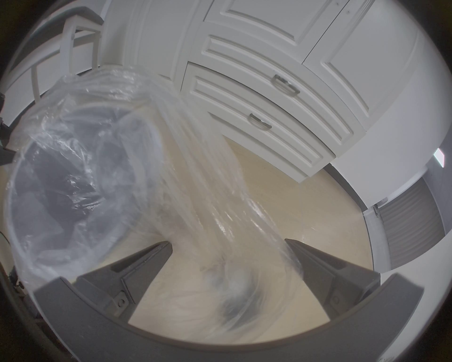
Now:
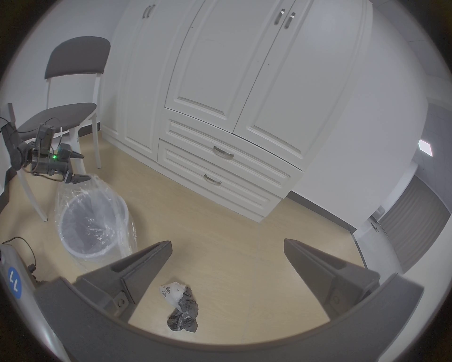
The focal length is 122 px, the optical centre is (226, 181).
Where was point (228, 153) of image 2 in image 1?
[294, 87]
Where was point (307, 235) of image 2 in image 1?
[335, 205]
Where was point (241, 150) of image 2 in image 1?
[310, 87]
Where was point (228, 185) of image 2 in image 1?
[280, 132]
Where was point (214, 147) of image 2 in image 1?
[275, 76]
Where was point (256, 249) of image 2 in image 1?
[301, 213]
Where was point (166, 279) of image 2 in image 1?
[211, 259]
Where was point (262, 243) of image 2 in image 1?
[304, 206]
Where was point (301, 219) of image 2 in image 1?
[328, 187]
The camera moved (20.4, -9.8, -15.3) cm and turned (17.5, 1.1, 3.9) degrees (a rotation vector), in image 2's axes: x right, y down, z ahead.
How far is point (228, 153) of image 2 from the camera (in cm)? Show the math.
In image 1: (294, 87)
Lens distortion: too large to triangulate
Depth ≈ 58.5 cm
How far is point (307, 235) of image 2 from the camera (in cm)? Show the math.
In image 1: (335, 205)
Lens distortion: too large to triangulate
Depth ≈ 86.9 cm
